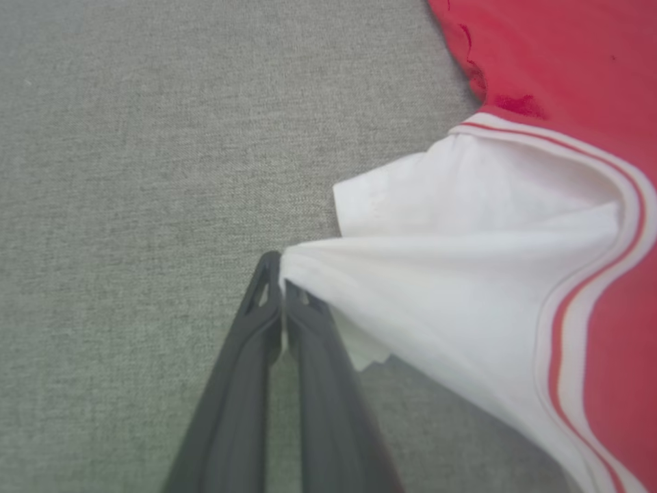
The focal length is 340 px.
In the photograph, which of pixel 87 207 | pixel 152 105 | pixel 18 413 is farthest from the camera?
pixel 152 105

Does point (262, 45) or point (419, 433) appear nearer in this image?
point (419, 433)

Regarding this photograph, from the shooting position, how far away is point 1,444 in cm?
10.3

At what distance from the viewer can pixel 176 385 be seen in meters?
0.112

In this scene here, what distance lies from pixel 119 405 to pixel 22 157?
0.123 m

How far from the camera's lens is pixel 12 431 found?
0.105 m

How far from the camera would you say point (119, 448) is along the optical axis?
0.106 m

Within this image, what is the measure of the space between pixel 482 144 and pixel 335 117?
61 mm

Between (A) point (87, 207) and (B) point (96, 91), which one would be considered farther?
(B) point (96, 91)

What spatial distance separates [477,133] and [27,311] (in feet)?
0.609

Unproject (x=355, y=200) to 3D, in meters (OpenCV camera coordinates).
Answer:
(0.010, -0.018, 0.131)

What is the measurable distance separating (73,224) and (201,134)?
6.6 centimetres

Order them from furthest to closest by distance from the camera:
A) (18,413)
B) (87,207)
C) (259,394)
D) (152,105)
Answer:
(152,105) > (87,207) > (18,413) > (259,394)

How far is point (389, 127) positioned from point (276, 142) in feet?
0.163

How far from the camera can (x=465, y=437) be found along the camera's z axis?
0.112m

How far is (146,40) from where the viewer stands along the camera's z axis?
172 mm

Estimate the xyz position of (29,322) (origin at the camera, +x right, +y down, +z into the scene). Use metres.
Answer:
(-0.112, 0.029, 0.116)

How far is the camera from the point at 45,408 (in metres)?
0.108

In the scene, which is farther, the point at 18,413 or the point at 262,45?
the point at 262,45

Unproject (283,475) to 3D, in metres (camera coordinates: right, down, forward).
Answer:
(-0.014, 0.073, 0.107)

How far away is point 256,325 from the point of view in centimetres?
7.5

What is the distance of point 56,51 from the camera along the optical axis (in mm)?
171
